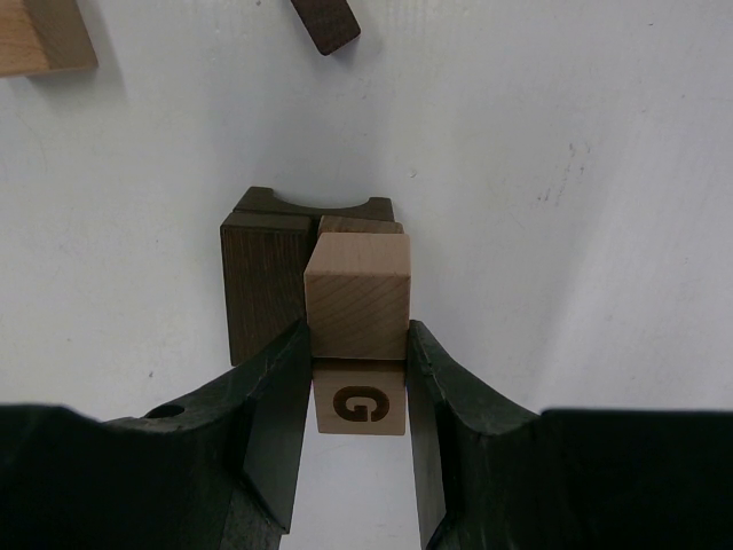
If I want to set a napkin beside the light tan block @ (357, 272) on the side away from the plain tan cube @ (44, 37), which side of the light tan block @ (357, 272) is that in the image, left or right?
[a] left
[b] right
[b] right
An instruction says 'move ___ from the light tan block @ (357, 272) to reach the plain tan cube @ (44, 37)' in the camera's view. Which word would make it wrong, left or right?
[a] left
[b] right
[b] right
